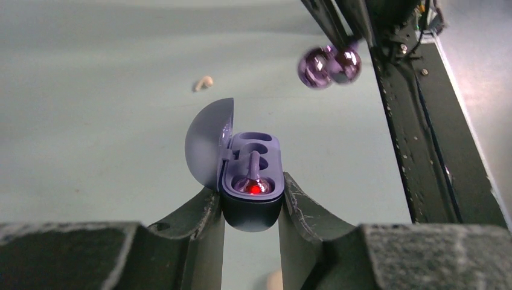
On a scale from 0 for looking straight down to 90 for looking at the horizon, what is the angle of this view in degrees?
24
